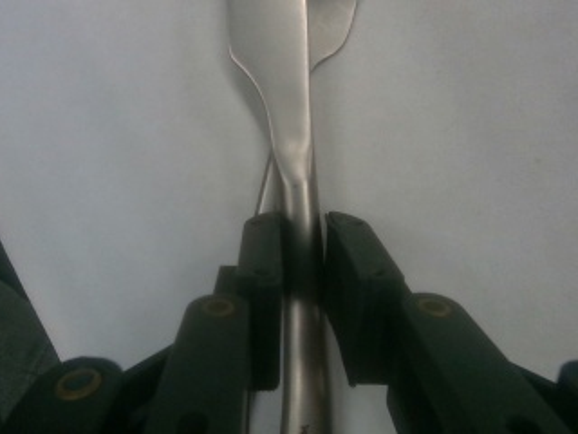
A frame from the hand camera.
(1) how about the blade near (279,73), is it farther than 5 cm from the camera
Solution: Yes
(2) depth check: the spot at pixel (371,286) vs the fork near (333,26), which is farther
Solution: The fork near (333,26)
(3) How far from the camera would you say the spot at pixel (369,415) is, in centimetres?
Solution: 9.6 cm
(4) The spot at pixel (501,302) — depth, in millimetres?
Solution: 109 mm
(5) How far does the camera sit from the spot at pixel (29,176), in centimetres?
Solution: 11.9 cm
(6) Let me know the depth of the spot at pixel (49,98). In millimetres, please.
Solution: 118 mm
